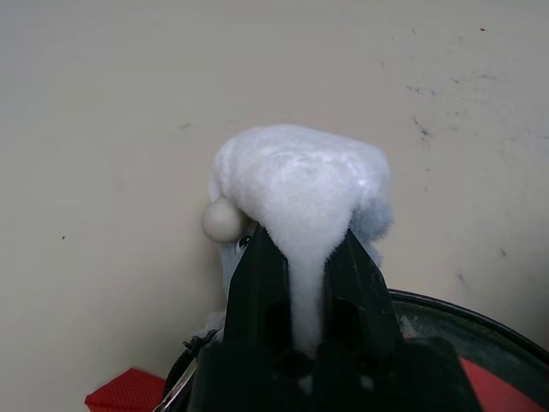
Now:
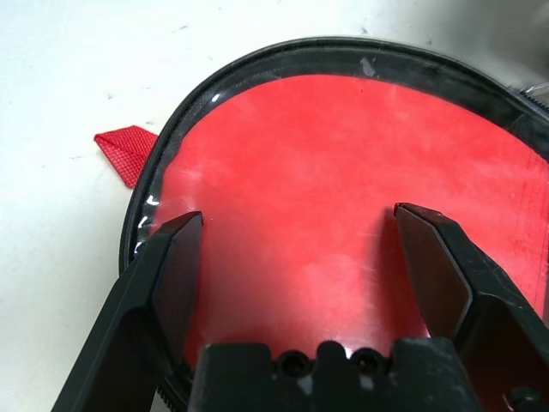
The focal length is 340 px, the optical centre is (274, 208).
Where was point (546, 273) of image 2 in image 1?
out of view
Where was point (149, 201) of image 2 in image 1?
out of view
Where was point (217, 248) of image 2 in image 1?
out of view
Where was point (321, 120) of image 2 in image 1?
hidden
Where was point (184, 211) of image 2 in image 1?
out of view
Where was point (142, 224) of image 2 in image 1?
out of view
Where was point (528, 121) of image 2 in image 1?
out of view
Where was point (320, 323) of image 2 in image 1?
out of view
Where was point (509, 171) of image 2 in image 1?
out of view
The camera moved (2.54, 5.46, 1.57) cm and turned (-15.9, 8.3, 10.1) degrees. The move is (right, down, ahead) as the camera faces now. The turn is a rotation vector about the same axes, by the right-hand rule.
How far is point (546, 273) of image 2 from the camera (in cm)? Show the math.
In image 1: out of view, so can't triangulate
Estimated depth ≈ 12.3 cm
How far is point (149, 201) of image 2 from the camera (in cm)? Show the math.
In image 1: out of view, so can't triangulate
Estimated depth ≈ 12.1 cm
